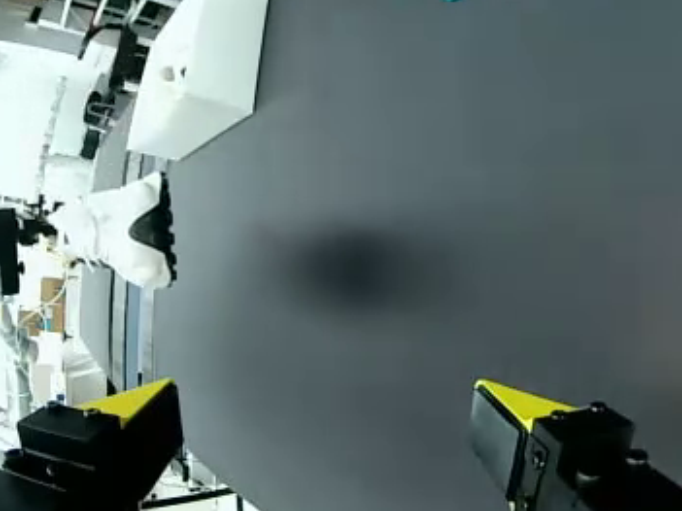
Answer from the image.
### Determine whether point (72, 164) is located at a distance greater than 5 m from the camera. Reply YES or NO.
NO

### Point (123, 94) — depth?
Around 3.41 m

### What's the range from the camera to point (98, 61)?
Around 3.01 m

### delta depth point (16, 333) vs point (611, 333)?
Around 1.02 m

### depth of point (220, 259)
Around 0.72 m

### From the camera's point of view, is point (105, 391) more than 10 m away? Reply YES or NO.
NO

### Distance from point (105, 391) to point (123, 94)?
Around 3.34 m

